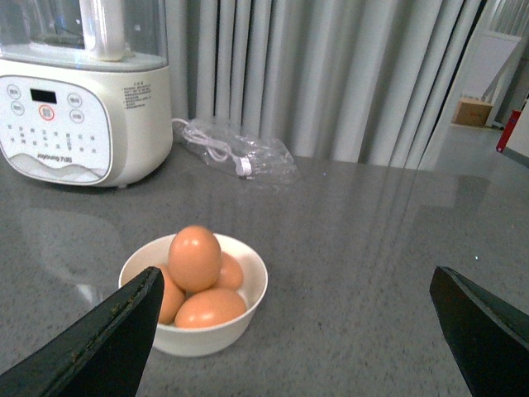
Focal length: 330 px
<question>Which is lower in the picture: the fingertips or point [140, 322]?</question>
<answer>point [140, 322]</answer>
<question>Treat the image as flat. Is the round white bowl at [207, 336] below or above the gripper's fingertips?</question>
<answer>below</answer>
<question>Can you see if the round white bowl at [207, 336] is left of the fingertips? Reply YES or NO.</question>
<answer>YES</answer>
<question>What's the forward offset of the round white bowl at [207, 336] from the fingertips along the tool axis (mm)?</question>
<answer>75 mm</answer>
